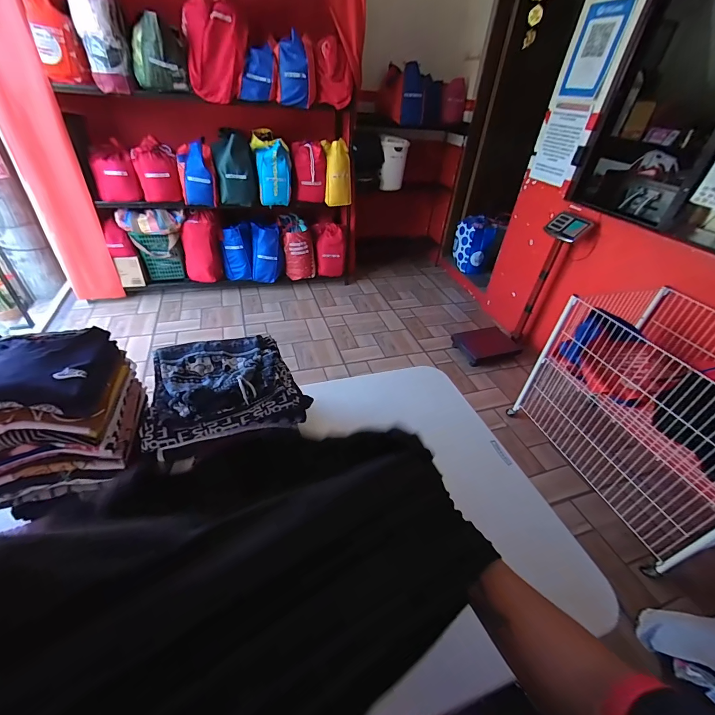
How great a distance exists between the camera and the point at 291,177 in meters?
2.560

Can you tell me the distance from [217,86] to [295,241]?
3.426 feet

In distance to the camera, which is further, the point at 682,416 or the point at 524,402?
the point at 524,402

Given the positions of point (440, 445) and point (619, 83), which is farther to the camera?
point (619, 83)

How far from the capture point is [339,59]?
2212mm

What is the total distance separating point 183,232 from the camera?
8.348ft

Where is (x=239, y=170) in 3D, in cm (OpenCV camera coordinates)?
(-81.5, -129.3, 237.0)

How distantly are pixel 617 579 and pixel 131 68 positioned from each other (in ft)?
11.576

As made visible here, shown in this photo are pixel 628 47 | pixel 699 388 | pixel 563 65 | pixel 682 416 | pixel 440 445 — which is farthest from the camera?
pixel 563 65

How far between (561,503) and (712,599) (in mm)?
524

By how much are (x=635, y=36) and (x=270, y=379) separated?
2467mm

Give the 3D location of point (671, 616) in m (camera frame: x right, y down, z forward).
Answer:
(0.850, 0.702, 0.929)

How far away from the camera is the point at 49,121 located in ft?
6.424

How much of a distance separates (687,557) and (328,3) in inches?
130.34

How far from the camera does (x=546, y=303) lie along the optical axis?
2309 millimetres

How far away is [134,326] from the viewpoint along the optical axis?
2.446 meters

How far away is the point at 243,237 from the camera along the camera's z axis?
2664mm

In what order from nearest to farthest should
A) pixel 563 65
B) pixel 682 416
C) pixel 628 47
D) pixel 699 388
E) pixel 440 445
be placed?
pixel 440 445 → pixel 699 388 → pixel 682 416 → pixel 628 47 → pixel 563 65

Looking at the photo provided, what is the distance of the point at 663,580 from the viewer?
131.2 centimetres

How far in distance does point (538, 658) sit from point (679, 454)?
4.371 feet

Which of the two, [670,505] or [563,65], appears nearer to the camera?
[670,505]

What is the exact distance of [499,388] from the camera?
210.5 centimetres

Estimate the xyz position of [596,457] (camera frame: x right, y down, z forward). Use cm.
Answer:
(118.0, 49.4, 169.3)
